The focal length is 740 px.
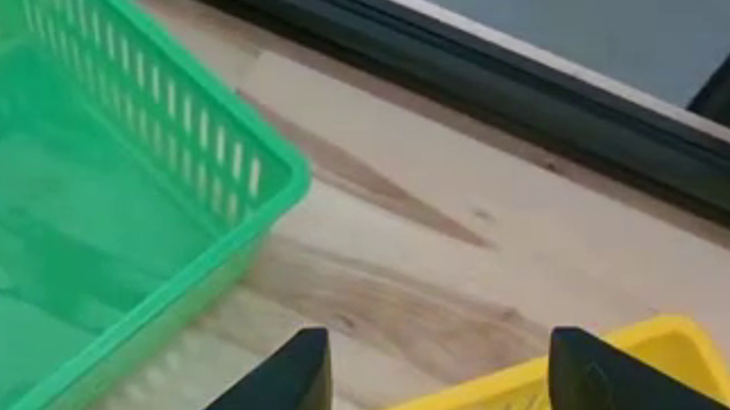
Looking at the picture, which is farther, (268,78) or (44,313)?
(268,78)

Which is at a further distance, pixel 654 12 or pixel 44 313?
pixel 654 12

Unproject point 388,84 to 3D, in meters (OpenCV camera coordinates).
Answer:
(0.009, -0.044, 0.275)

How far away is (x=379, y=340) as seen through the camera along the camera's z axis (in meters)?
0.227

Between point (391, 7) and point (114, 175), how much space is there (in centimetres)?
11.6

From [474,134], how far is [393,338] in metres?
0.084

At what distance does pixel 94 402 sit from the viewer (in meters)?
0.209

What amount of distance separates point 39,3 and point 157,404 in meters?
0.134

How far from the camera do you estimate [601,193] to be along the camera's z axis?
0.261 m

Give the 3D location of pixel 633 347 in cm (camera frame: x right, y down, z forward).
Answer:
(6.4, 3.4, 17.4)

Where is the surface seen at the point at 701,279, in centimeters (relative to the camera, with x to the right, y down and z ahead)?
(11.5, 2.6, 24.8)

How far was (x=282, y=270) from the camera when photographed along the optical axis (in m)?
0.235

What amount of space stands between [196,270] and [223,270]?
25mm

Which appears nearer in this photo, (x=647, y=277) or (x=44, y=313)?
(x=44, y=313)

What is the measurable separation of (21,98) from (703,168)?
237mm

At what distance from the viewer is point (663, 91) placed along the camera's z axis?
142.6 cm

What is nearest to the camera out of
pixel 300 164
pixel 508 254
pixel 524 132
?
pixel 300 164

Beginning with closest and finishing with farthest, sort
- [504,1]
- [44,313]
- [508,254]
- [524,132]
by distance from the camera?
[44,313] < [508,254] < [524,132] < [504,1]

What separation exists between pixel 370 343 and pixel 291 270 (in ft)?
0.113

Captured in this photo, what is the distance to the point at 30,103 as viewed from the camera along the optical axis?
253 mm

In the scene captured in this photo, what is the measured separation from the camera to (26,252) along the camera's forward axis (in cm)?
22.7

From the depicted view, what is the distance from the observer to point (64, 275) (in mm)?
225

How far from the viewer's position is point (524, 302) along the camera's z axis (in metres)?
0.238
